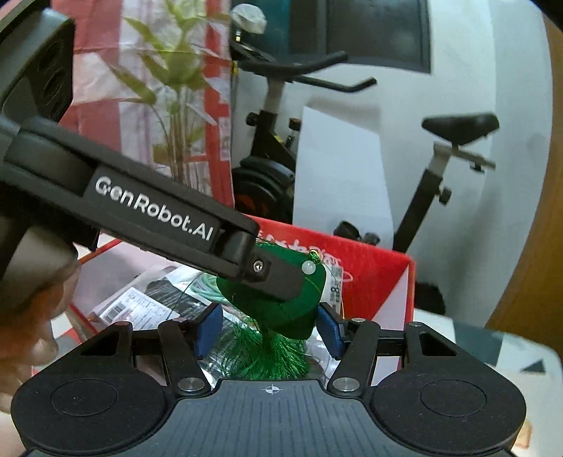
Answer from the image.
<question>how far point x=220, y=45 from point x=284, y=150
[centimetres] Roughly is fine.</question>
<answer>approximately 44 cm</answer>
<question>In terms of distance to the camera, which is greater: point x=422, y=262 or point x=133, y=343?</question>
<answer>point x=422, y=262</answer>
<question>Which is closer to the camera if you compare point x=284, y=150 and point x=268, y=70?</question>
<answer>point x=268, y=70</answer>
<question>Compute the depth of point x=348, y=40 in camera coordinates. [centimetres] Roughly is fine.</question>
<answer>approximately 91 cm</answer>
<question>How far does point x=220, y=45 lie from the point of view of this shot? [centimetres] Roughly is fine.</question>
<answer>approximately 64 cm</answer>
